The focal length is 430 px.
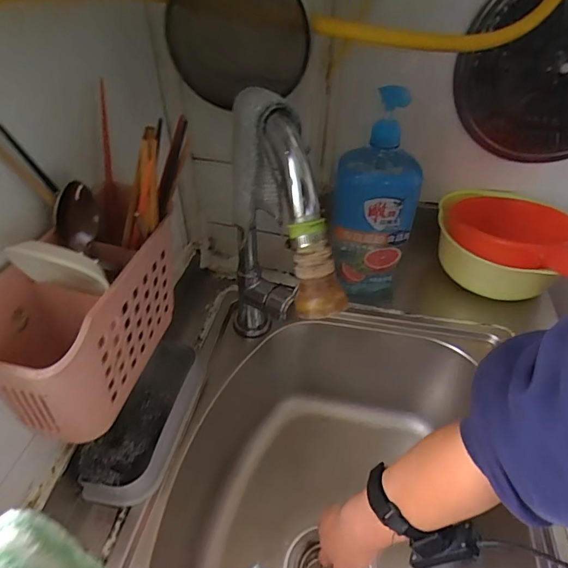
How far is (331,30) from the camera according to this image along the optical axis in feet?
1.359

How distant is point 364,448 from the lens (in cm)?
67.5

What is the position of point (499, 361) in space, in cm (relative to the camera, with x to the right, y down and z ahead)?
(16.2, 5.9, 32.1)

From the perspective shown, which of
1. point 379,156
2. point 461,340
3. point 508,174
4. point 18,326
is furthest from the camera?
point 508,174

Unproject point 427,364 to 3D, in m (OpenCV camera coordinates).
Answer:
(0.228, 0.129, 0.677)

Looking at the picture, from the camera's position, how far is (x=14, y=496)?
0.358 metres

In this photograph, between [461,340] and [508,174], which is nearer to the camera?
[461,340]

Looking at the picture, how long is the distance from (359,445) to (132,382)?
0.426 m

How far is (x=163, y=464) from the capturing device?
44.6 centimetres

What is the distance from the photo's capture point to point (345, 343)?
69.4cm

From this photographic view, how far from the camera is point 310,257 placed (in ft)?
1.015

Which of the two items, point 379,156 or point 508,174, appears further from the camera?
point 508,174

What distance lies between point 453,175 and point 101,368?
619 mm

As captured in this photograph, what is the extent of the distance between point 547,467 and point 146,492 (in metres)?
0.349

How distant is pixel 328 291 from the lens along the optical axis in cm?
31.8

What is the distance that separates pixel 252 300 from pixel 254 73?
264 millimetres

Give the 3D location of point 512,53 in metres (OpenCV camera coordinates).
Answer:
(0.300, -0.303, 0.559)

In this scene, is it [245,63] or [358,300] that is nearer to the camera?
[245,63]

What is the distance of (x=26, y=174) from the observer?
12.16 inches

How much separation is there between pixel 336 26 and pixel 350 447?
1.888 feet

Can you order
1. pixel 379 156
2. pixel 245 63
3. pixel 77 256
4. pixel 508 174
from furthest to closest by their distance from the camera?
pixel 508 174
pixel 379 156
pixel 245 63
pixel 77 256

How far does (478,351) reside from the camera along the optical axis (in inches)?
22.73

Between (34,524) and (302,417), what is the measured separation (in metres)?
0.586
